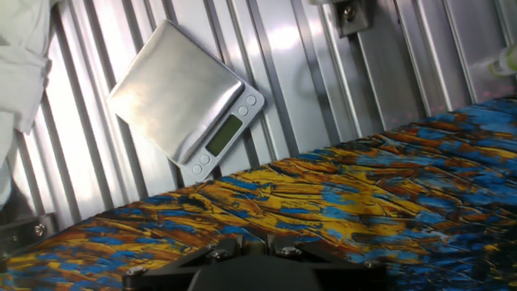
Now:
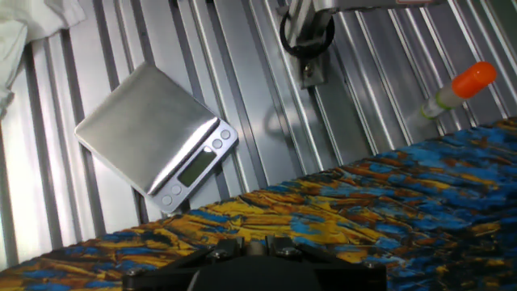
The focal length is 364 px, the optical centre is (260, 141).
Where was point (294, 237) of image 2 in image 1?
[325, 206]
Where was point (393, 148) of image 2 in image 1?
[451, 108]
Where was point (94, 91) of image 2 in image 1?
[120, 53]
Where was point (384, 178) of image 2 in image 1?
[435, 145]
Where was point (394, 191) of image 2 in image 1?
[445, 160]
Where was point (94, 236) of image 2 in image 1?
[137, 197]
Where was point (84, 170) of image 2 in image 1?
[122, 137]
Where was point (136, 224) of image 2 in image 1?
[173, 188]
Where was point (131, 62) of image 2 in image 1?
[152, 18]
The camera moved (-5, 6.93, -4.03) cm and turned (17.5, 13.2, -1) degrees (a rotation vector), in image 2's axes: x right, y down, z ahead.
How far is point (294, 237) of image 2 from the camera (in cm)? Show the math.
Same point in image 1: (325, 206)
Lens distortion: small
With the camera's turn undone = (325, 206) rotated by (-17.5, -13.2, 1) degrees = (240, 330)
Parallax in y = 330 - 237 = 93 px
Pixels from centre = 330 - 141 = 189 px
Depth = (focal length · move down - pixels from centre · move ahead) / parallax = (364 · 6.93 - 189 · (-4.03)) / 93 = (2522.52 - (-761.67)) / 93 = 3284.19 / 93 = 35.3 cm
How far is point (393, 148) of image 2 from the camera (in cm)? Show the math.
Same point in image 1: (451, 108)
Lens distortion: small
With the camera's turn undone = (451, 108) rotated by (-17.5, -13.2, 1) degrees = (356, 221)
Parallax in y = 221 - 148 = 73 px
Pixels from centre = 221 - 141 = 80 px
Depth = (focal length · move down - pixels from centre · move ahead) / parallax = (364 · 6.93 - 80 · (-4.03)) / 73 = (2522.52 - (-322.4)) / 73 = 2844.92 / 73 = 39.0 cm
